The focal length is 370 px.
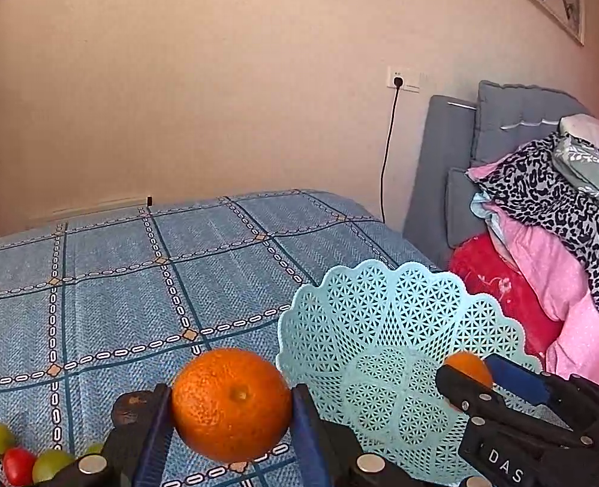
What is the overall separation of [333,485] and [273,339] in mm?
264

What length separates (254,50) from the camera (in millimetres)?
1065

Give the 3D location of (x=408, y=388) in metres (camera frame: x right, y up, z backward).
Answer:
(0.095, -0.116, -0.283)

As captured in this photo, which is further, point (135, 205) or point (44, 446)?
point (135, 205)

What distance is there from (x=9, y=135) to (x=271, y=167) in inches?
34.48

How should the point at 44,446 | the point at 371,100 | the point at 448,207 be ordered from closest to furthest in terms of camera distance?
the point at 44,446 < the point at 371,100 < the point at 448,207

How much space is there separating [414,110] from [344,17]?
1.619ft

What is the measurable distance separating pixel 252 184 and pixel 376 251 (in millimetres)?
887

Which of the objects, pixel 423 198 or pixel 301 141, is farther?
pixel 423 198

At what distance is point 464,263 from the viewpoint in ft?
4.620

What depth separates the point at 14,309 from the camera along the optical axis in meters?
0.291

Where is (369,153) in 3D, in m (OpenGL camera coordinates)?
(0.288, 0.364, -1.454)

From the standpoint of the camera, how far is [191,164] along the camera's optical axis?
45.15 inches

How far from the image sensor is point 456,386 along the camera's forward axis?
18.7 cm

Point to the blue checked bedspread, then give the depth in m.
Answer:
[90, 306], 0.317 m

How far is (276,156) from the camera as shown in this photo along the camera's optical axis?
1278 millimetres

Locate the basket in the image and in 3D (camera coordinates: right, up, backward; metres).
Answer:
[359,317], at (0.056, -0.066, -0.333)

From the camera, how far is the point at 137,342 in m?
0.293

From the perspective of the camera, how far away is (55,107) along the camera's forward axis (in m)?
0.851
